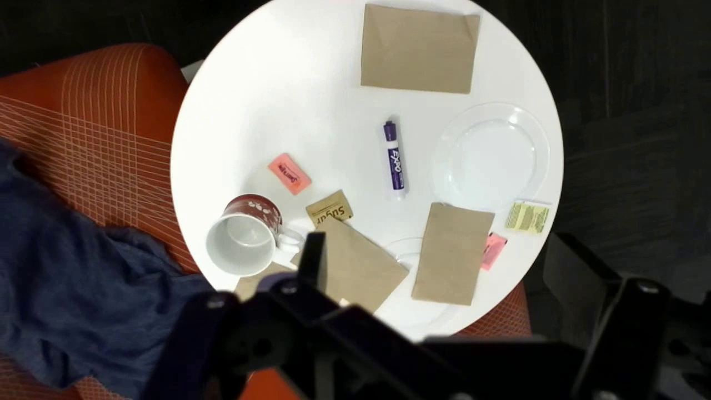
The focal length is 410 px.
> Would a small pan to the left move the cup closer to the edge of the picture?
no
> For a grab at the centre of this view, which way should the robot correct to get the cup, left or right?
left
